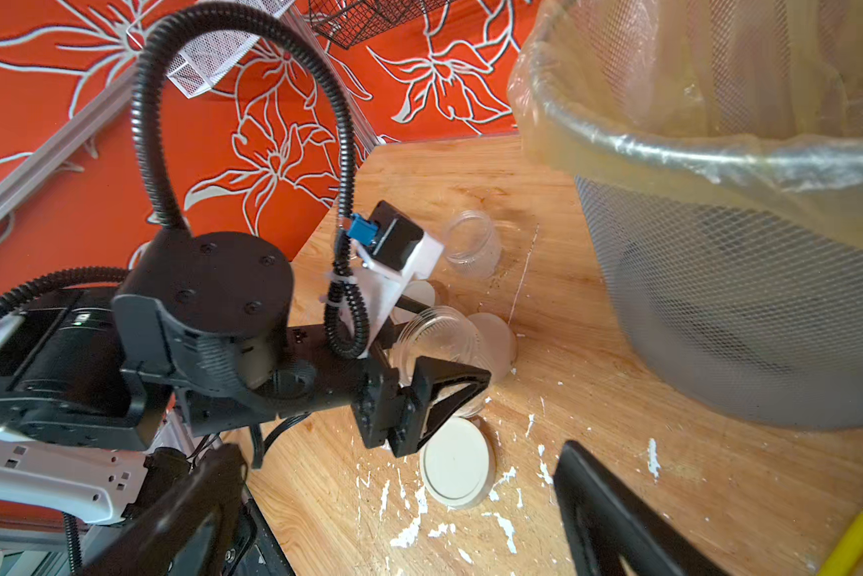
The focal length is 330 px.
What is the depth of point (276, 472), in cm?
48.9
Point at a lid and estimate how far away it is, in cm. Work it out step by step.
Pixel: (457, 462)
Opposite edges: (432, 496), (484, 437)
Size in pixels = √((484 − 432)² + (496 − 437)²) = 79 px
Actual size ≈ 7.9 cm
Depth = focal length × actual size ÷ size in pixels = 330 × 7.9 ÷ 79 = 33.0 cm
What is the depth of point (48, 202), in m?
0.554
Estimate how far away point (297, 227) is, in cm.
87.1
